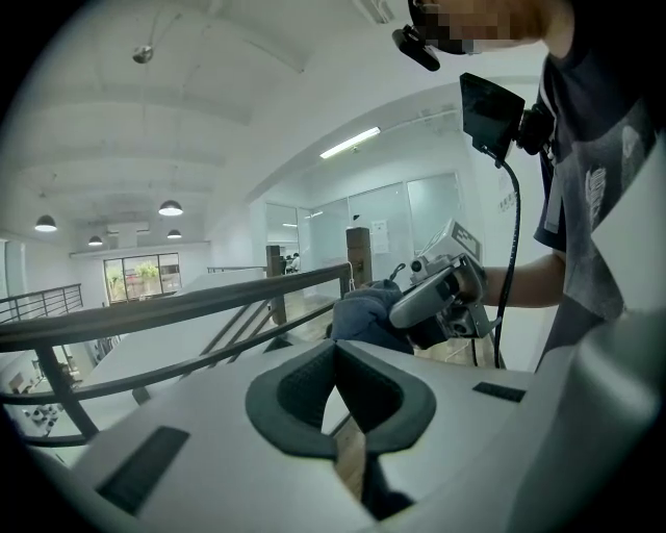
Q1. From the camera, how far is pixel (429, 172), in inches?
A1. About 87.8 in.

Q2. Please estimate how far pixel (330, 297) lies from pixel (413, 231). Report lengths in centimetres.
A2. About 243.8 cm.

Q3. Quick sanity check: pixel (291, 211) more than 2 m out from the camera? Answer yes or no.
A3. Yes.

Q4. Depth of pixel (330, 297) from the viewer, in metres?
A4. About 3.894 m.

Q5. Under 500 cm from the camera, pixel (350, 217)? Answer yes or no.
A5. Yes.

